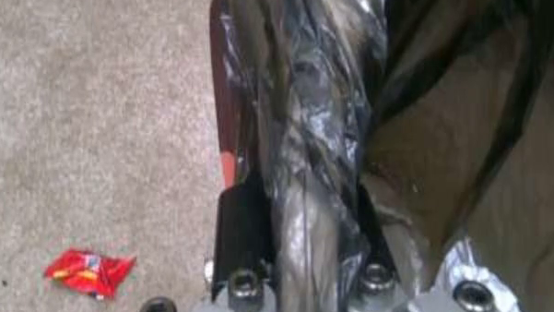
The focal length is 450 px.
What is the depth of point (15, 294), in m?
0.42
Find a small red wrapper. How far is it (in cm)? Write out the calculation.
Position in the image: (89, 271)
Endpoints: (47, 267), (123, 279)
Span in the image = √((123 - 47)² + (279 - 267)²) = 77 px
Real span ≈ 7.1 cm
Depth = focal length · real span / span in the image = 450 · 7.1 / 77 = 41.5 cm
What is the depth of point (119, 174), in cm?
50.4
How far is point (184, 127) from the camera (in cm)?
55.7
